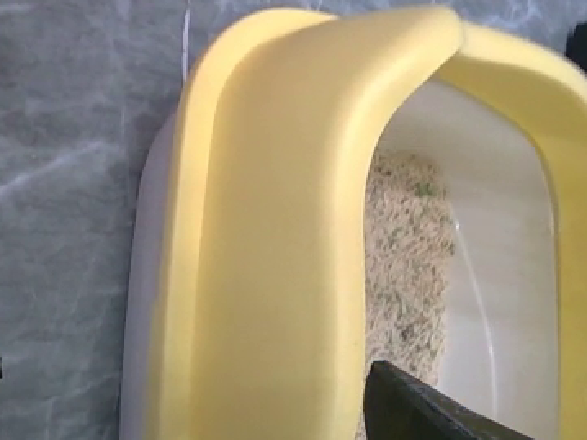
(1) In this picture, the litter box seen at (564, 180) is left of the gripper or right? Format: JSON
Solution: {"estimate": "right"}
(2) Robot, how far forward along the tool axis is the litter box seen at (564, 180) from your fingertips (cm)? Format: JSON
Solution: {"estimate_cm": 20.4}
